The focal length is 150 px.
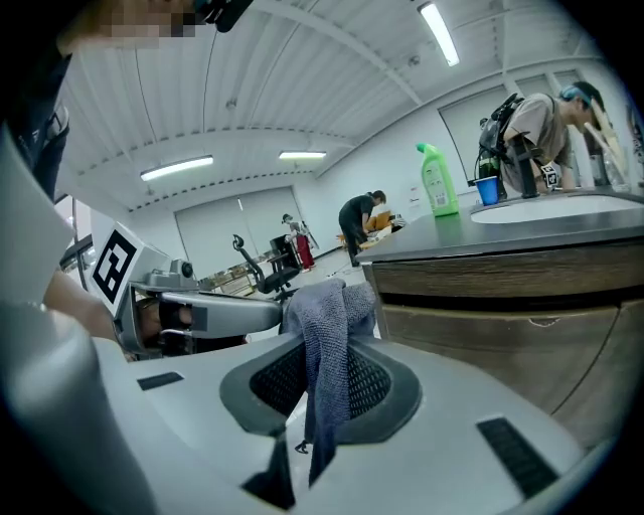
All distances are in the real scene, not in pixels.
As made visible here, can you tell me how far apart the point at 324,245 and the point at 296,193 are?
191.1 centimetres

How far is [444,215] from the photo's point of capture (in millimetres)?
371

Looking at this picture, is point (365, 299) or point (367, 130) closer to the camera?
point (365, 299)

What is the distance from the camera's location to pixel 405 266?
0.197 metres

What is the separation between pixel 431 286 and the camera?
176 mm

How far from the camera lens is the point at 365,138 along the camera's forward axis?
3133 millimetres

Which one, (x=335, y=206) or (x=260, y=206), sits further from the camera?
(x=335, y=206)

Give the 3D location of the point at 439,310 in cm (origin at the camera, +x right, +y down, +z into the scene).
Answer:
(16.6, 7.5, 18.0)

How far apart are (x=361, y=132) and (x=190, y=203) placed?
457.7 cm

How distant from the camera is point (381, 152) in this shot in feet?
10.185

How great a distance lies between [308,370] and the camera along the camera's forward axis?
0.088 meters

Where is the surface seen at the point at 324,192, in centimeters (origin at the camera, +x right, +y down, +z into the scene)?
(7.0, -218.6, 489.4)

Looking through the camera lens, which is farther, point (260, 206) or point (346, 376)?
point (260, 206)

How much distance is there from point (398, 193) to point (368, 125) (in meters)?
1.811

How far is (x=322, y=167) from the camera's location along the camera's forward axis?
4.490 m

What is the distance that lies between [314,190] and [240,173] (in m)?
2.378

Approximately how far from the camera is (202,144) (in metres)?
1.712

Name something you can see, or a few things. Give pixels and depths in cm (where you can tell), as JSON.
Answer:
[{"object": "cabinet doors", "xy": [503, 327]}, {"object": "cloth", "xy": [332, 303], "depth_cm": 9.5}]
